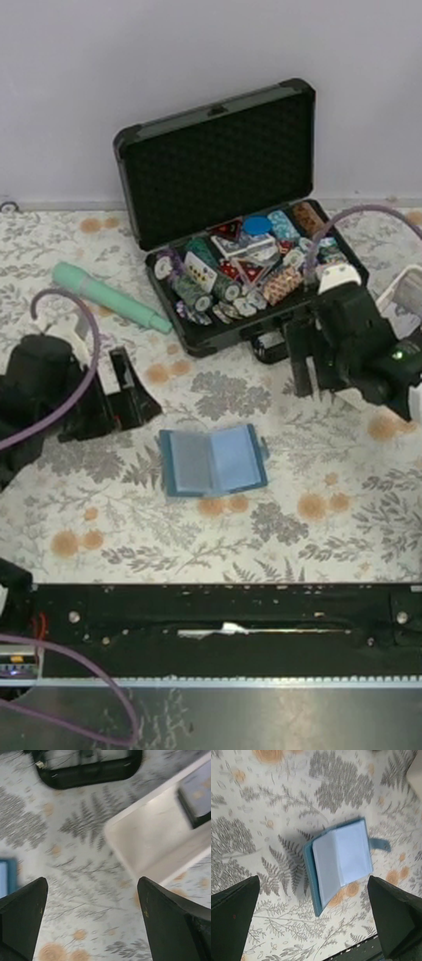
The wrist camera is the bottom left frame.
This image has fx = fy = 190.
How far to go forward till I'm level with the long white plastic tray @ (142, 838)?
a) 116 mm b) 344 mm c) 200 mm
a
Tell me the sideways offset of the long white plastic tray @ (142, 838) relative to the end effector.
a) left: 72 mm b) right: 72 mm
b
